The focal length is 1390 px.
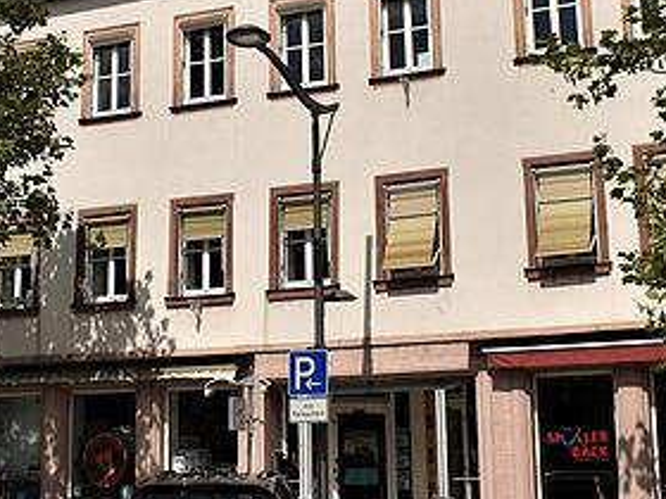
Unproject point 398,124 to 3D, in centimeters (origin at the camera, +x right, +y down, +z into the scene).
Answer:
(104, -201, 2245)

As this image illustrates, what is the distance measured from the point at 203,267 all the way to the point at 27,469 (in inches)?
193

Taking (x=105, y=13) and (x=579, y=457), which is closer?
(x=579, y=457)

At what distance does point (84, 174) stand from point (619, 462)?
34.3 feet

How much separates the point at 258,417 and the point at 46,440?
405 centimetres

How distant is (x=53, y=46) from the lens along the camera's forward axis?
2057 centimetres

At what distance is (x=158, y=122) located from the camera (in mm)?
24211

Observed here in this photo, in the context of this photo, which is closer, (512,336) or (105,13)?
(512,336)

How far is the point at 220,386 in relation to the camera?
22757 mm

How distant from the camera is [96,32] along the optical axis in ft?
82.6

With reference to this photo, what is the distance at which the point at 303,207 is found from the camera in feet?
75.1

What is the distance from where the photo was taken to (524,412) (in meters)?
20.9

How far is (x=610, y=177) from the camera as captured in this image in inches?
617

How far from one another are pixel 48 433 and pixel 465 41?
9702 millimetres

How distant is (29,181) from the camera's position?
67.8 feet

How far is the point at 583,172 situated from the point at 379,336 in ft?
13.2

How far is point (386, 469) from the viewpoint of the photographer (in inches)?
876

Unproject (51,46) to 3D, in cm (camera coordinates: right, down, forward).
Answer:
(-424, -306, 2056)

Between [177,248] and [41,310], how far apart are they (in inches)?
113

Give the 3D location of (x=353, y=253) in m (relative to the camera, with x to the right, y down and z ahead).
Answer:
(0.31, 0.05, 22.41)
